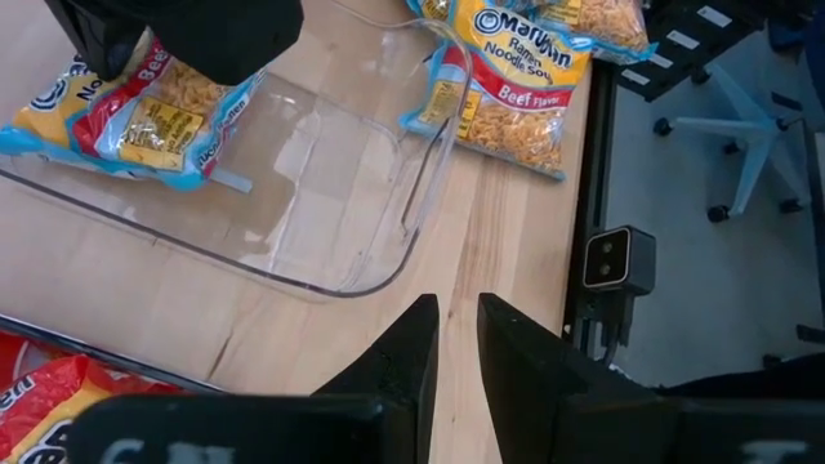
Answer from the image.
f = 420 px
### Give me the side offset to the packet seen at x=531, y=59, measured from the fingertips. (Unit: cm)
right: 8 cm

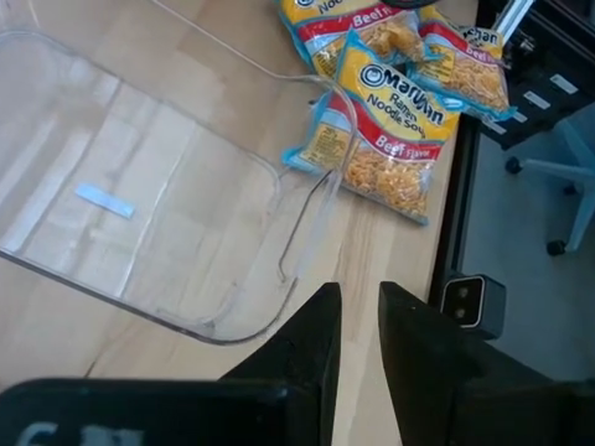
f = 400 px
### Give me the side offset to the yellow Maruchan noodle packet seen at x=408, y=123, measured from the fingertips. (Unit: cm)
right: 6 cm

